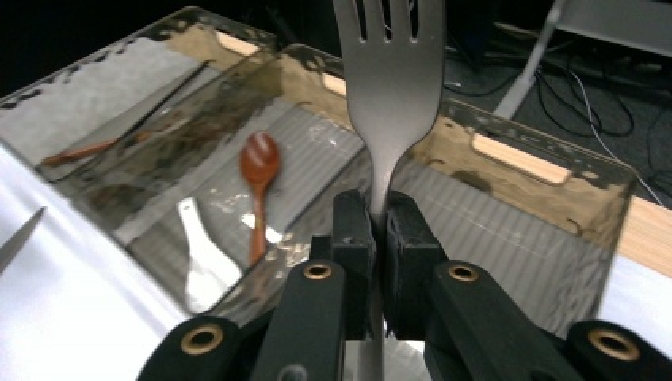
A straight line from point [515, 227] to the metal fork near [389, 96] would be 0.267 m long.
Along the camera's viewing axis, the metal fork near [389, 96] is 0.092 m out.
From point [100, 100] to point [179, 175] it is 0.160 m.
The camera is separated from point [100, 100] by 0.406 m.
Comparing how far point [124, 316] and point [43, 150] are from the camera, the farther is point [43, 150].
